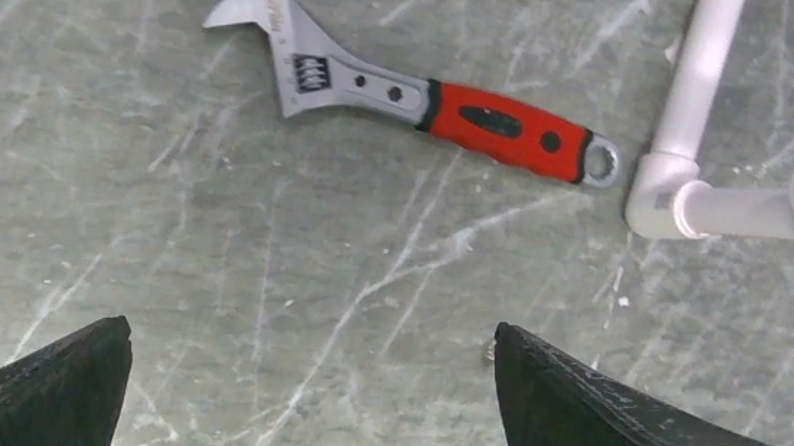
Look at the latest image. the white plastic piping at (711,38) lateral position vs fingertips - 9.1 inches to the right
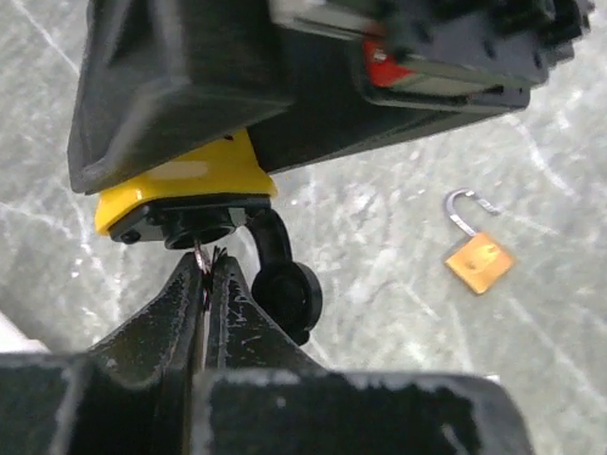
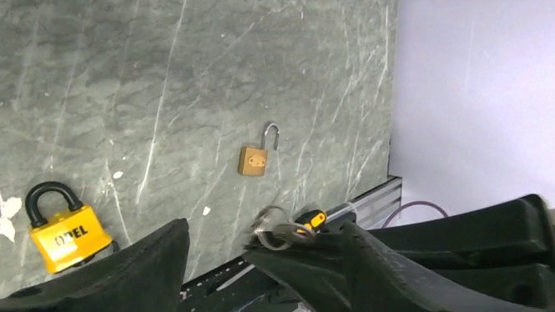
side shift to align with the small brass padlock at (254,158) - 1.0 inches to the left
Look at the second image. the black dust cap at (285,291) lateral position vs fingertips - 0.8 inches to the right
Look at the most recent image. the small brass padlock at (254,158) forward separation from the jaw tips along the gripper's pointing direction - 8.0 inches
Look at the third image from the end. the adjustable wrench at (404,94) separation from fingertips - 9.0 inches
